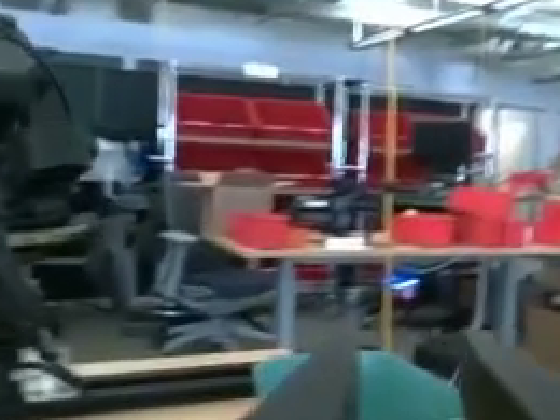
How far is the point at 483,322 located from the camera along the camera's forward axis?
3322 millimetres

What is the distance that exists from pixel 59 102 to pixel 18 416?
1.092 ft

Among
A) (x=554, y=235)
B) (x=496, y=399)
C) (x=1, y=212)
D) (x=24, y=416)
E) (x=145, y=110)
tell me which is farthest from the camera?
(x=145, y=110)

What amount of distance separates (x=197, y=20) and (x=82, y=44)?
709 mm

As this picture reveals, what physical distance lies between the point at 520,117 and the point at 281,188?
2501 mm

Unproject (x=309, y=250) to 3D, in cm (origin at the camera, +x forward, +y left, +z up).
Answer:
(259.3, -11.4, -15.4)

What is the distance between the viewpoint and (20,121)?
1.824 feet

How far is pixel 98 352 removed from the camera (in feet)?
11.52

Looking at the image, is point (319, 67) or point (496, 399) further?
point (319, 67)

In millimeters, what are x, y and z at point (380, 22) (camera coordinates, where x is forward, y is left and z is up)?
(4640, -678, 1246)

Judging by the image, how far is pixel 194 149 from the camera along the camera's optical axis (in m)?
3.99

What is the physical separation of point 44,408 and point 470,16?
443.9cm

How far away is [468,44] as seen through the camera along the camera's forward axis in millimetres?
4762

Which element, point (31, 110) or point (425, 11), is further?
point (425, 11)

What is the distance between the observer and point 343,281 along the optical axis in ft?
14.24

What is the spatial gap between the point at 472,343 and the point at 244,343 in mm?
3768

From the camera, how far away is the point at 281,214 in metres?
2.78

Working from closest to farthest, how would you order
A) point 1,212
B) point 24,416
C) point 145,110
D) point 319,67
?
point 1,212, point 24,416, point 145,110, point 319,67

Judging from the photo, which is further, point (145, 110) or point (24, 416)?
point (145, 110)

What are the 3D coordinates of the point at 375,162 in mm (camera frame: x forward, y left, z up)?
(4202, -590, 285)

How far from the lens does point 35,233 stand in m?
0.55

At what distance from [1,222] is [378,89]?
4.18m

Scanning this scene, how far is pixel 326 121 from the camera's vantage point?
4183 millimetres
